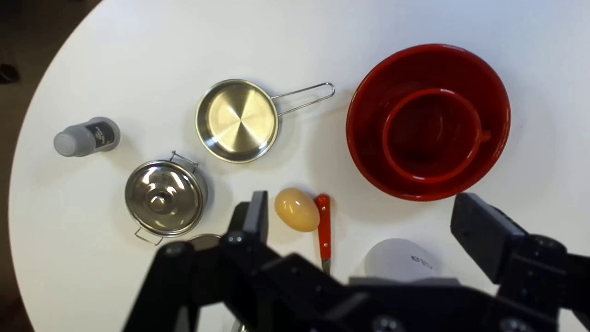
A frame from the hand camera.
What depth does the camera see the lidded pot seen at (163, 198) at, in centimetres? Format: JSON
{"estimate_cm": 41.5}
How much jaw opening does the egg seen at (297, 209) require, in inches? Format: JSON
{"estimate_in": 1.7}
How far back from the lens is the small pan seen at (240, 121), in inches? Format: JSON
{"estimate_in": 16.2}
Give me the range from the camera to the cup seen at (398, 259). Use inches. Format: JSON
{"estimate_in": 15.5}
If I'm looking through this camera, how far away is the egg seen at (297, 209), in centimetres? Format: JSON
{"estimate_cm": 40.5}
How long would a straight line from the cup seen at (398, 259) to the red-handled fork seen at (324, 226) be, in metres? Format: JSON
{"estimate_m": 0.098}
